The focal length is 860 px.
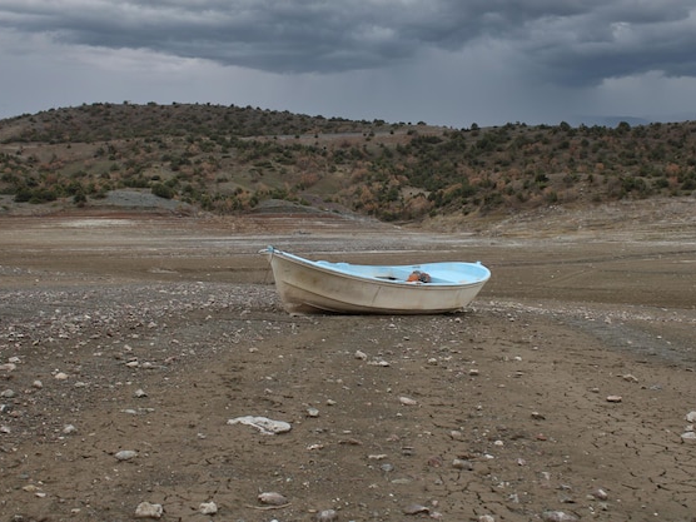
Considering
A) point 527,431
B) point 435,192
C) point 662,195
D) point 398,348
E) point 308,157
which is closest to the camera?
point 527,431

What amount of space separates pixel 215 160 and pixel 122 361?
51808 mm

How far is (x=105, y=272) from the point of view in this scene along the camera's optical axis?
21.5 metres

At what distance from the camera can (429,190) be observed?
54783mm

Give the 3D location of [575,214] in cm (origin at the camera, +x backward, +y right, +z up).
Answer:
(-3644, 963, 196)

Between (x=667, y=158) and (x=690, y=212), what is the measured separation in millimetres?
21351

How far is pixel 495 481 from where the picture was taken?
6.30 m

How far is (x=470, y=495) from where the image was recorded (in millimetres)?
6026

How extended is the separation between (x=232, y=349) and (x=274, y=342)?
88cm

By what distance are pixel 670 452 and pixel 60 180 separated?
43323 millimetres

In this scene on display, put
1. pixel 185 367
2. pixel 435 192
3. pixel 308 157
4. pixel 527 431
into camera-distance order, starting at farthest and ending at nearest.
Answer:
pixel 308 157 → pixel 435 192 → pixel 185 367 → pixel 527 431

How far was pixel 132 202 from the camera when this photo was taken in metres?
39.2

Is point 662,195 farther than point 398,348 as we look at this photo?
Yes

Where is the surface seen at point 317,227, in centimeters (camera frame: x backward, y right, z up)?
(-3788, -135, 149)

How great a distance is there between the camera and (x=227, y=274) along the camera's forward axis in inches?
848

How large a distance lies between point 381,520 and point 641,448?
2.76 meters

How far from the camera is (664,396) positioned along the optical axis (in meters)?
9.02

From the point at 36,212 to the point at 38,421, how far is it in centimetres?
3185

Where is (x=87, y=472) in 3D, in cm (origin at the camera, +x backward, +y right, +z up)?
(-610, -185, -150)

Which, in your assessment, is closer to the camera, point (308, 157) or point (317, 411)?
point (317, 411)

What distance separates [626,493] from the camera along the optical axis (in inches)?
243

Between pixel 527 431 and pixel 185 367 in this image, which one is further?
pixel 185 367

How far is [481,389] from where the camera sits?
29.5 ft
